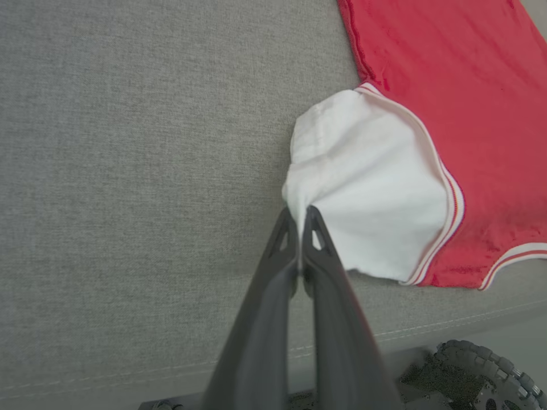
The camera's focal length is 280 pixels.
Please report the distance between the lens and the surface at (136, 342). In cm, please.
14.5 centimetres

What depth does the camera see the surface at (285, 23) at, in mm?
197 millimetres

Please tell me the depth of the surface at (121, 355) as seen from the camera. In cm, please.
14.2 centimetres

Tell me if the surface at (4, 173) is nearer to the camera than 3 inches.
no

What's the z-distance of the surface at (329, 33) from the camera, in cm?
20.7 centimetres

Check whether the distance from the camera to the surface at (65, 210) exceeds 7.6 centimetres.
yes

